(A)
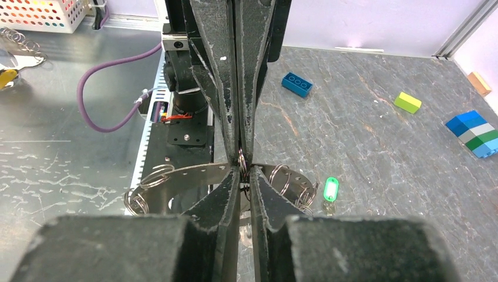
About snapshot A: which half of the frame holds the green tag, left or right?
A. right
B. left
A
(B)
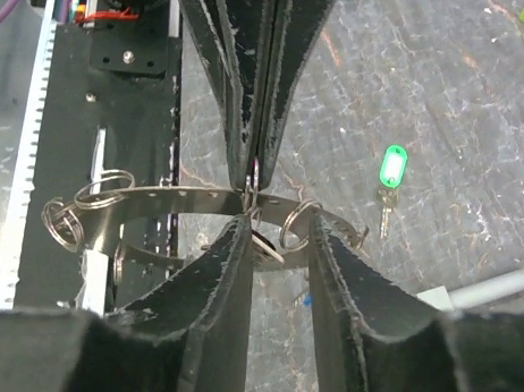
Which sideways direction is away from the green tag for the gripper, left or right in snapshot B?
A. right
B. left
B
